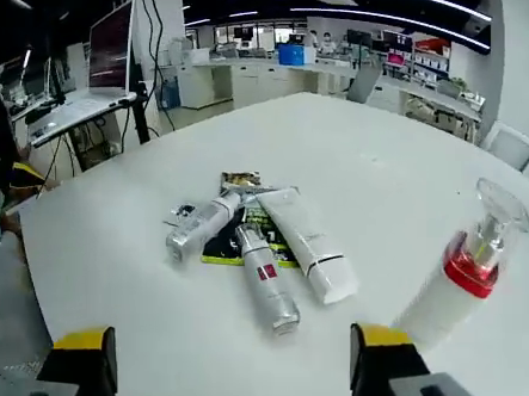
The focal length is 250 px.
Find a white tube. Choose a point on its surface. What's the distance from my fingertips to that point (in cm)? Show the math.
Where the fingertips would meet: at (253, 320), depth ≈ 12.8 cm
White tube: at (326, 268), depth ≈ 22.0 cm
Forward = object depth - fingertip depth = 22.0 - 12.8 = 9.2 cm
Right of the fingertips ≈ 7.7 cm
Down from the fingertips ≈ -0.8 cm
Distance = √(forward² + right² + down²) = √(9.2² + 7.7² + (-0.8)²) = 12.0 cm
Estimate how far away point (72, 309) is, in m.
0.223
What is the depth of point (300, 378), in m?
0.166
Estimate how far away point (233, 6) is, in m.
4.180
